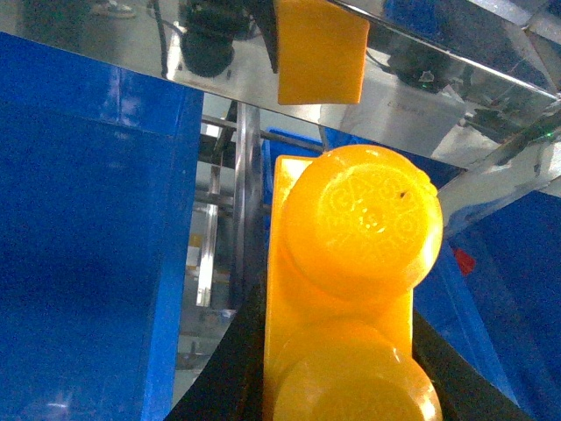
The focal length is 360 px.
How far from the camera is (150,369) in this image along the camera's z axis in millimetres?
221

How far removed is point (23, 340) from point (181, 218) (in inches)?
8.27

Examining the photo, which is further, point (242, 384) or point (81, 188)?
point (81, 188)

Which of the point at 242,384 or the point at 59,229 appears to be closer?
the point at 242,384

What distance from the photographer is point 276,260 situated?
70 millimetres

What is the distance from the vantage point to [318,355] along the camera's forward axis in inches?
2.48

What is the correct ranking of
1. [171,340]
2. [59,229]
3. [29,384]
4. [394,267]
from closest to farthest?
[394,267], [171,340], [29,384], [59,229]

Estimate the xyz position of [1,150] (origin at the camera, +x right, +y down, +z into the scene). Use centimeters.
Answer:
(-35.9, -8.5, 44.1)

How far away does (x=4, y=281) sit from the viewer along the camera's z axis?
361 mm

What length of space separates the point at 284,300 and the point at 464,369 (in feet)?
0.121

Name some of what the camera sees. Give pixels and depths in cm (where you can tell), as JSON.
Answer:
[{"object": "yellow block", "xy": [368, 228], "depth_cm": 5.9}, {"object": "steel beam", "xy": [394, 89]}]

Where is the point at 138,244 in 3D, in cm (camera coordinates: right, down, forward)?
(-18.4, 3.2, 43.5)

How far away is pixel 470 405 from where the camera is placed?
0.200 ft

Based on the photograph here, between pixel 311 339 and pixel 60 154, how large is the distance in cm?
51.4

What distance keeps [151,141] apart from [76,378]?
0.332 meters

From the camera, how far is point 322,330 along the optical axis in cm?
6.7

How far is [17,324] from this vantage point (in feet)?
1.129

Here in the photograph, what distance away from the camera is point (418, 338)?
0.071 meters
